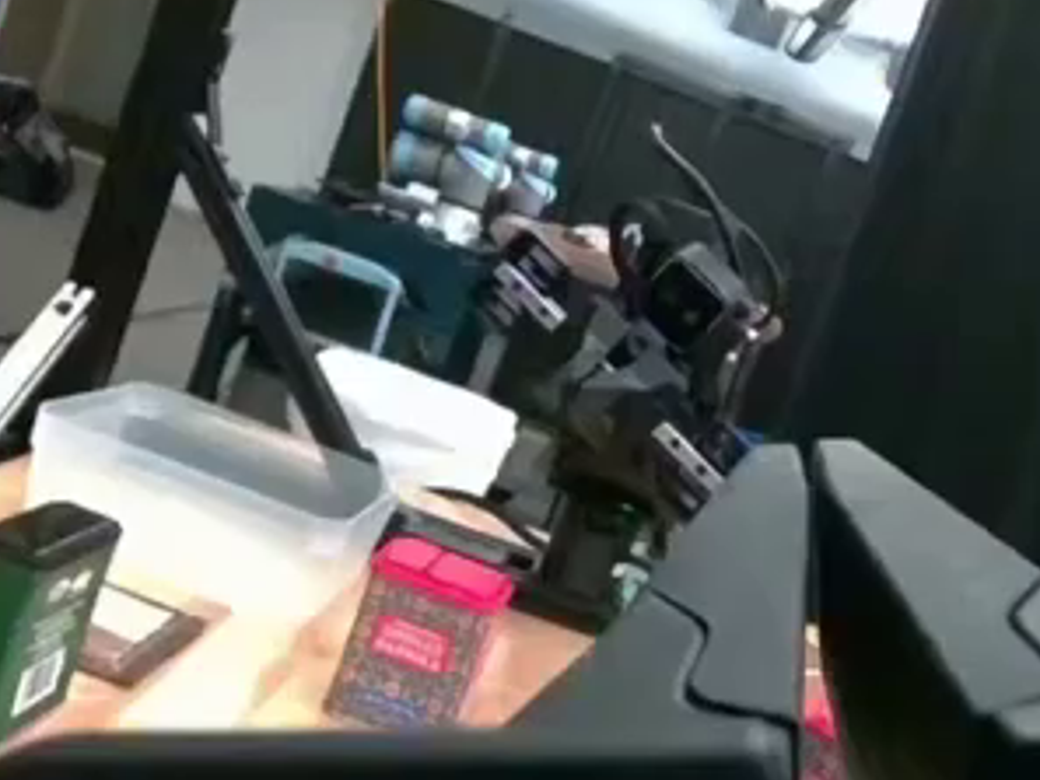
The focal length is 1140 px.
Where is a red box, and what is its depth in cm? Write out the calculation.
Pixel: (435, 603)
Edges: (360, 619), (479, 669)
Size in the image = sqrt((479 - 360)**2 + (669 - 619)**2) = 129 px
Actual size ~ 6.1 cm
Distance = focal length * actual size / size in the image = 1140 * 6.1 / 129 = 53.9 cm
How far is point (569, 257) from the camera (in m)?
0.642
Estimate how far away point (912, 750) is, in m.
0.070
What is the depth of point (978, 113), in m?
1.637
